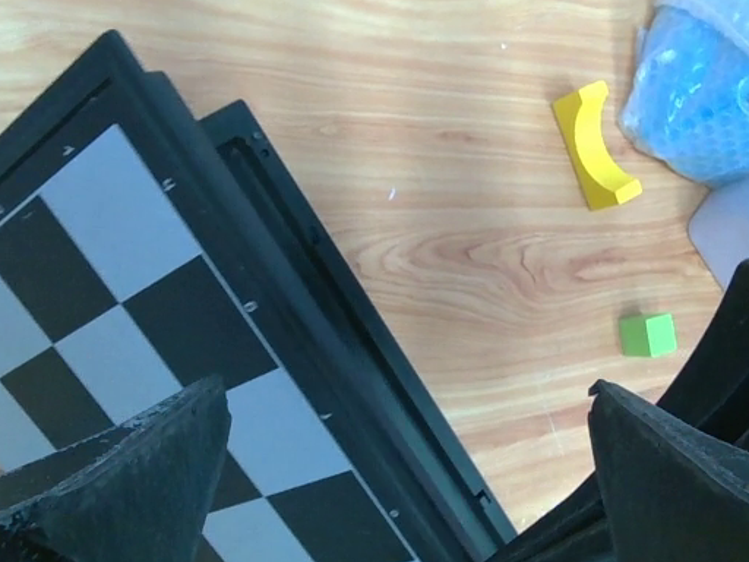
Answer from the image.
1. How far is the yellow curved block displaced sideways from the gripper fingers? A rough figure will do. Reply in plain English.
Seen from the wrist camera, the yellow curved block is offset from the fingertips by 5 inches right.
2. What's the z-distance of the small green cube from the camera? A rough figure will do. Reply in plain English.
The small green cube has a depth from the camera of 16 inches.
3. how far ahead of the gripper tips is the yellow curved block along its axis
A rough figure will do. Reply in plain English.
Along the gripper's pointing direction, the yellow curved block lies ahead of the fingertips by 9 inches.
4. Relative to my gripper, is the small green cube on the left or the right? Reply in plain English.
With the gripper as reference, the small green cube sits to the right.
